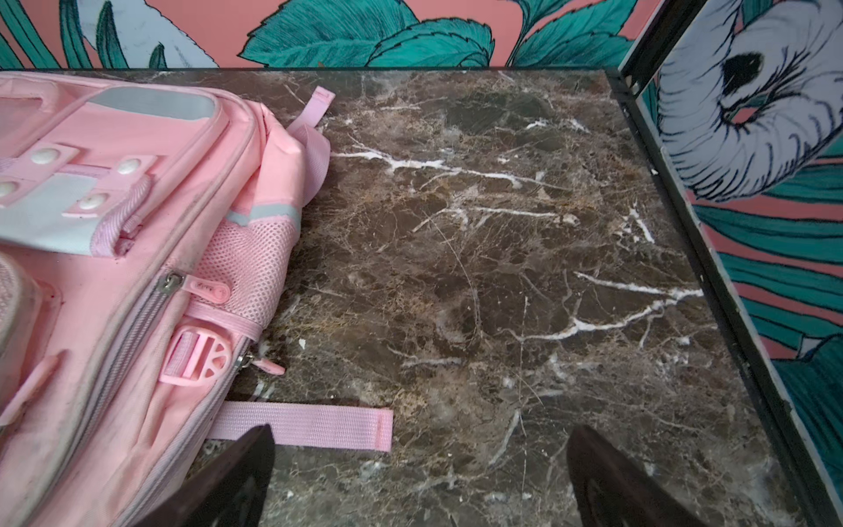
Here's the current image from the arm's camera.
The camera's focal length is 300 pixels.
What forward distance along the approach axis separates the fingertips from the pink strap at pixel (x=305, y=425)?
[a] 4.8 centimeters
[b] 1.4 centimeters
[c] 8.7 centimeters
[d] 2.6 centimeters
[c] 8.7 centimeters
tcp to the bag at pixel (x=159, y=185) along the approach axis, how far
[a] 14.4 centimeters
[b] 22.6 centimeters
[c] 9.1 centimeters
[a] 14.4 centimeters
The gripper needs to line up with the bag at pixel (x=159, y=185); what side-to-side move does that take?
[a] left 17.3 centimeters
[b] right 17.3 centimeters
[a] left 17.3 centimeters
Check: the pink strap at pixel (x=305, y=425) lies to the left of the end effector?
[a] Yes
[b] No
[a] Yes
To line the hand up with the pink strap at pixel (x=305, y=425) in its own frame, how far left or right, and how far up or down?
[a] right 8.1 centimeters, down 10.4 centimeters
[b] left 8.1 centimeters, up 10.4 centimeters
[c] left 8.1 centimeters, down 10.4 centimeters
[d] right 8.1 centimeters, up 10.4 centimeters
[c] left 8.1 centimeters, down 10.4 centimeters
